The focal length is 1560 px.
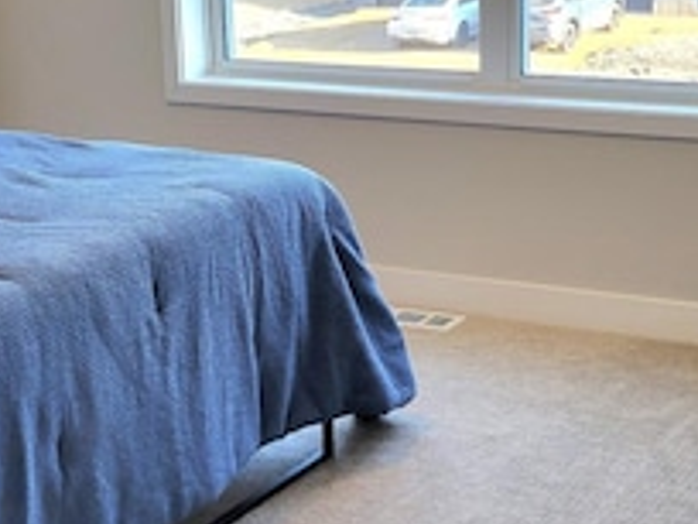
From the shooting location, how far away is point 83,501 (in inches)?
100

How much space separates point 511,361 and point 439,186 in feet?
2.13

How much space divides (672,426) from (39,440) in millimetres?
1576

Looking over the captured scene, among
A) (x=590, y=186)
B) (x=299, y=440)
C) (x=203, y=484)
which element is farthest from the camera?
(x=590, y=186)

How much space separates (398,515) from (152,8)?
6.99 feet

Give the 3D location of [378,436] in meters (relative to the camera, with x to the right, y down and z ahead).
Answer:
(0.06, 0.38, 3.43)

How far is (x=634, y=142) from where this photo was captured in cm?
401

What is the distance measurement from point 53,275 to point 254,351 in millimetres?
613

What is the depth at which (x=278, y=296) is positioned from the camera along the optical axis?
122 inches

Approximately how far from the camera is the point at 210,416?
2.87 meters

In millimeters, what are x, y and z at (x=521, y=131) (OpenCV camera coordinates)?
(459, -345, 4164)

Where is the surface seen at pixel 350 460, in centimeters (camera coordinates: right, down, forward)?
(0, 42, 331)

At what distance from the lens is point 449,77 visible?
4.34 meters

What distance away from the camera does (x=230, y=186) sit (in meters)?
3.05

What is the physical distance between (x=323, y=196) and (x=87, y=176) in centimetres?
49

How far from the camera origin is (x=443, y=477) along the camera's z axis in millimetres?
3206

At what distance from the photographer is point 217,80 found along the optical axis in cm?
465

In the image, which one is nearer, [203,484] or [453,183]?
[203,484]

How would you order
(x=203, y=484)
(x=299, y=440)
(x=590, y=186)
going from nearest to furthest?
(x=203, y=484)
(x=299, y=440)
(x=590, y=186)

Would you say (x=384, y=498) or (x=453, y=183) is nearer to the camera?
(x=384, y=498)

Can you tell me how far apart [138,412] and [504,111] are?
181cm

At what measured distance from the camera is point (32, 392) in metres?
2.41
